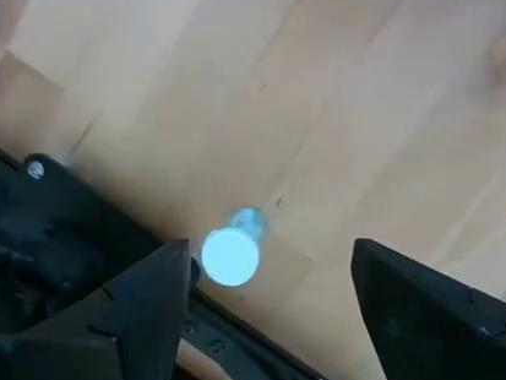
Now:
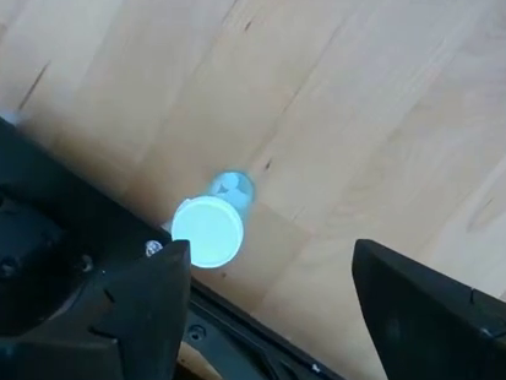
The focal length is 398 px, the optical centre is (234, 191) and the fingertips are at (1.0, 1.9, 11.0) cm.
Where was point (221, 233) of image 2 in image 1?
[241, 258]
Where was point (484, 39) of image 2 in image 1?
[454, 101]
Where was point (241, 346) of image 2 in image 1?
[257, 360]
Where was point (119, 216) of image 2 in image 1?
[151, 243]
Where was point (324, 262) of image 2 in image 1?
[327, 286]
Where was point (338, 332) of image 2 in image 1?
[342, 348]
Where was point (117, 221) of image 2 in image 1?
[149, 247]
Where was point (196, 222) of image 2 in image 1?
[221, 249]
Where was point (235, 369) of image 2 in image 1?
out of view
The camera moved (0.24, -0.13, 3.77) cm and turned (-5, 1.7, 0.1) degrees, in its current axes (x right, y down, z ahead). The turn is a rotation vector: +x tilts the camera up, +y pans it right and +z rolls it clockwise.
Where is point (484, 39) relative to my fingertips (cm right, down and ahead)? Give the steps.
Same point in image 1: (454, 101)
Lens distortion: small
Without the rotation = (454, 101) rotated by (5, -1.7, -0.1) degrees = (444, 65)
Shift in x = 444 - 484 = -40 px
Pixels from centre = 444 - 234 = 210 px
Depth = (focal length * move right - pixels from centre * move ahead) / shift = (398 * 0.24 - 210 * 3.77) / (-40) = (95.52 - 791.7) / (-40) = -696.18 / (-40) = 17.4 cm
Right of the camera ≈ 11.1 cm
Down from the camera ≈ -6.7 cm
From the fingertips = (right, down, depth) - fingertips = (11.1, -6.7, 17.4) - (1.0, 1.9, 11.0) = (10.1, -8.6, 6.4) cm
If I closed now, would that point be between the fingertips? no
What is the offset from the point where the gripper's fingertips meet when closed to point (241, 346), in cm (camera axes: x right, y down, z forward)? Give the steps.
Same point in image 1: (257, 360)
Lens distortion: small
Without the rotation = (257, 360) rotated by (5, -1.7, -0.1) degrees = (245, 320)
Shift in y = 320 - 346 = -26 px
Pixels from centre = 320 - 191 = 129 px
Depth = (focal length * move down - pixels from centre * move ahead) / shift = (398 * (-0.13) - 129 * 3.77) / (-26) = (-51.74 - 486.33) / (-26) = -538.07 / (-26) = 20.7 cm
Right of the camera = (x - centre x) * depth / focal length = (241 - 234) * 20.7 / 398 = 0.4 cm
Down from the camera = (y - centre y) * depth / focal length = (346 - 191) * 20.7 / 398 = 8.1 cm
From the fingertips = (right, down, depth) - fingertips = (0.4, 8.1, 20.7) - (1.0, 1.9, 11.0) = (-0.6, 6.2, 9.7) cm
If I closed now, would that point be between the fingertips? no
